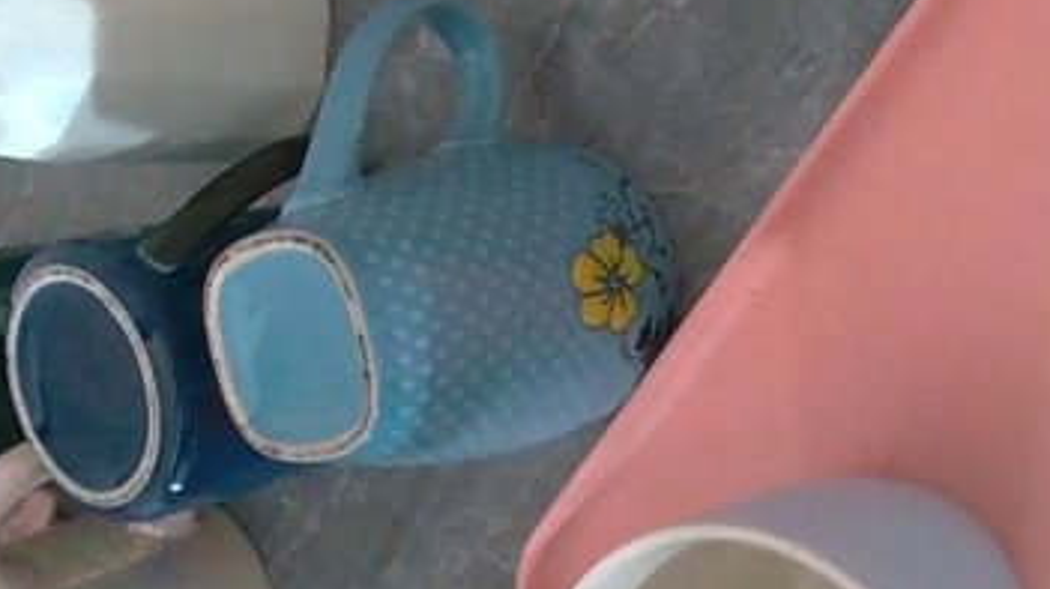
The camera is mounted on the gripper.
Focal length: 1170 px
Which half of the photo, left or right, would you crop off to keep the handle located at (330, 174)?
right
Of the two sideways gaps around the handle, is the gap to the left border the smaller one?
yes
Treating the image as a 2D array with row 0 at the bottom, is the mug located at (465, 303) in a higher-numbered row than the handle?
no
Which is safer from a crop that removes the bottom part of the photo, the handle or the mug?
the handle
